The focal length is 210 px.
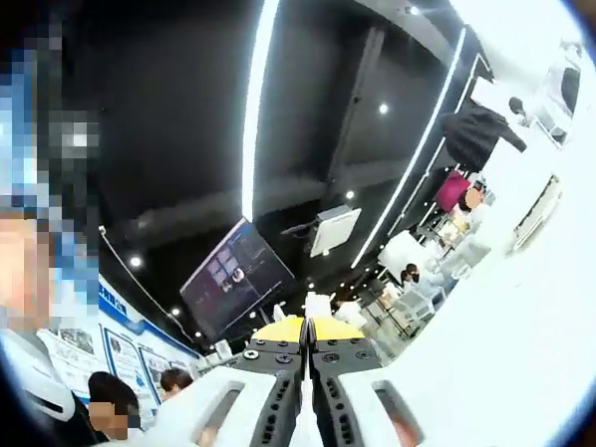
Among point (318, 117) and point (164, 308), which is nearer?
point (318, 117)

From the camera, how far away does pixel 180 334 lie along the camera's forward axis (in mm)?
3762

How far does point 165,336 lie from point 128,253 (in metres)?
1.945

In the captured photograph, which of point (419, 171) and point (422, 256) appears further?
point (422, 256)

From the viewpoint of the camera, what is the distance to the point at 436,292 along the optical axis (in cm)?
244.3

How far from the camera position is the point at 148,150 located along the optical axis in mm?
1699

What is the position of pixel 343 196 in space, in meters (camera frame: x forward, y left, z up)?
(3.651, -0.803, 0.479)

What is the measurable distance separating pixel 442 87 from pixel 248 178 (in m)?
3.958

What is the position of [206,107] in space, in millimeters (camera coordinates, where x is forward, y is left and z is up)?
(1751, 939, 1180)

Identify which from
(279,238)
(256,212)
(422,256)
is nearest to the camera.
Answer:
(256,212)

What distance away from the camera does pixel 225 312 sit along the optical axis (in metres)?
0.896

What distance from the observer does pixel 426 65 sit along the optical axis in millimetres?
2293

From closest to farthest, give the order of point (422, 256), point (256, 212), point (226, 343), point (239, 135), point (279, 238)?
point (239, 135) < point (256, 212) < point (279, 238) < point (226, 343) < point (422, 256)

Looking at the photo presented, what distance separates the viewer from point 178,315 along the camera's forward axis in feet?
11.211

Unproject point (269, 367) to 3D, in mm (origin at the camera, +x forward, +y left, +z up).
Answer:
(62, 11, -52)

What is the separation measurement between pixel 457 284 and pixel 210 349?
19.301 ft

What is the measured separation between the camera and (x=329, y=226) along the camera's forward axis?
3.460 metres

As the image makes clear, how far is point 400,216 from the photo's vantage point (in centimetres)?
583.6

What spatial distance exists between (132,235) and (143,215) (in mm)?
343

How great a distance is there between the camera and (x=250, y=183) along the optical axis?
204.6cm

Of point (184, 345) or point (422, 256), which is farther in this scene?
point (422, 256)

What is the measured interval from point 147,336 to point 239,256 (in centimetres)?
282.0

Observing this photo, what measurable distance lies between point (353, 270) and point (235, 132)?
5.168 m
